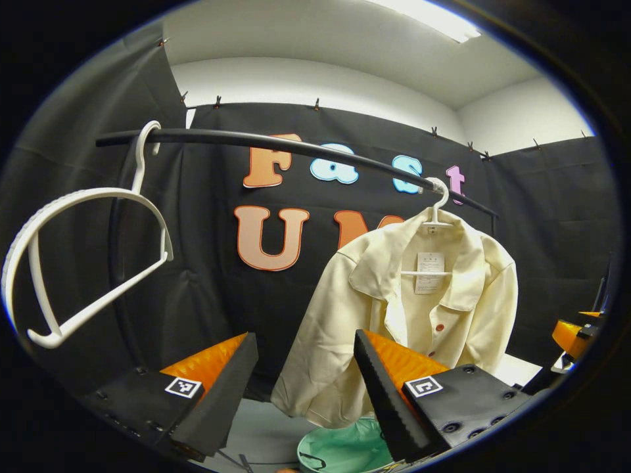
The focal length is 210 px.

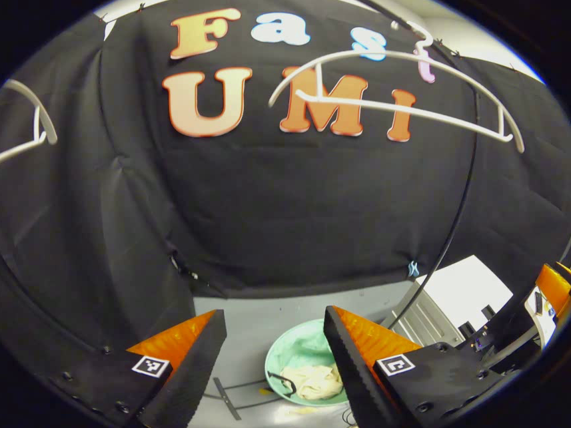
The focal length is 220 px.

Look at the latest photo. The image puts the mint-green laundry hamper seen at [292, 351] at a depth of 68.1 centimetres.
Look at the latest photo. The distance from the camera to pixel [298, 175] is 89.0 centimetres.
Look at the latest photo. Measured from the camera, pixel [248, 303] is 127.5 centimetres away.
